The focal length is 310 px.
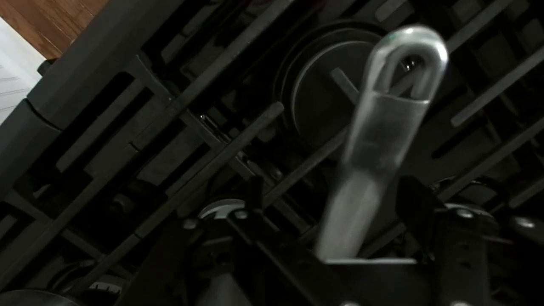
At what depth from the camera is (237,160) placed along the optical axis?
0.830 feet

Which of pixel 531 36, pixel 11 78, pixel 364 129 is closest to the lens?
pixel 364 129

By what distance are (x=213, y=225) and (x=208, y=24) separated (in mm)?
176

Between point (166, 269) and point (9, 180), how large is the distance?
0.786 feet

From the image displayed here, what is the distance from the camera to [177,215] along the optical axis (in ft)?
0.92

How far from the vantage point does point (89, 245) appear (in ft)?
0.88

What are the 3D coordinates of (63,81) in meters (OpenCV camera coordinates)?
(-0.151, -0.052, 0.223)

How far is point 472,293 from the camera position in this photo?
2.87 inches

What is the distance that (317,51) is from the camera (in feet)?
0.87

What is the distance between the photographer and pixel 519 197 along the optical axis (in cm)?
26.2

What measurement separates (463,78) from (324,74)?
0.391ft

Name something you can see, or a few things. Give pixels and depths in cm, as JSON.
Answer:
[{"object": "handle", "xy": [382, 135], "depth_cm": 13.2}]

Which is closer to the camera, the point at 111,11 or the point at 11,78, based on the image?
the point at 111,11

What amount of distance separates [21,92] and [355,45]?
113.7 centimetres

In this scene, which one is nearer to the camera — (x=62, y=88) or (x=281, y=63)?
(x=62, y=88)

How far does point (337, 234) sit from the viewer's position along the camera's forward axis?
16.5 centimetres

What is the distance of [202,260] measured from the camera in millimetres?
112

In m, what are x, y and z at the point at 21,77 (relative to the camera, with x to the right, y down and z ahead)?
(-0.827, -0.255, 1.021)
